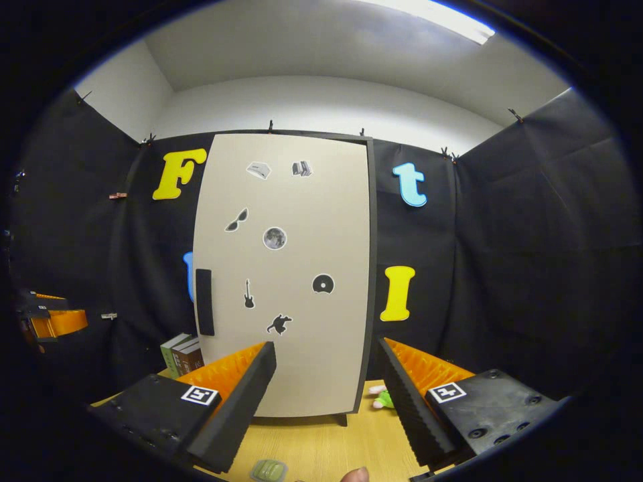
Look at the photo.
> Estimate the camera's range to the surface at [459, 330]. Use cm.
Estimated at 86 cm.
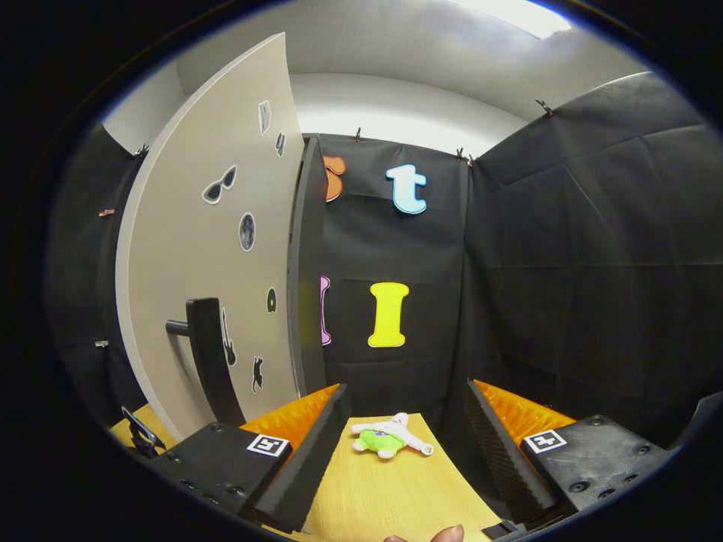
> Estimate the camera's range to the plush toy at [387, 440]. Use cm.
Estimated at 24 cm.
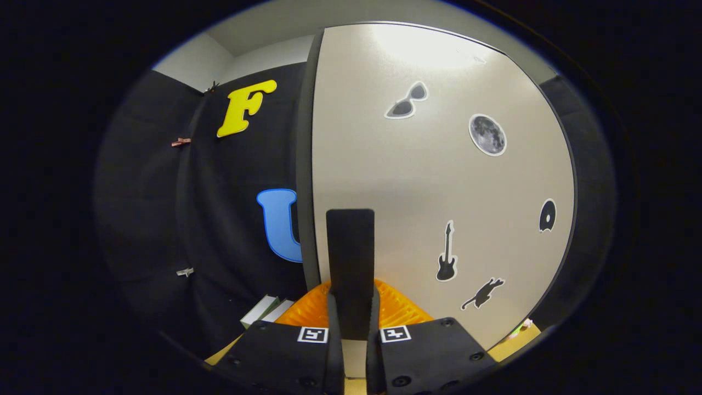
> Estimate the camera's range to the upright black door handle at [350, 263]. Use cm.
Estimated at 10 cm.
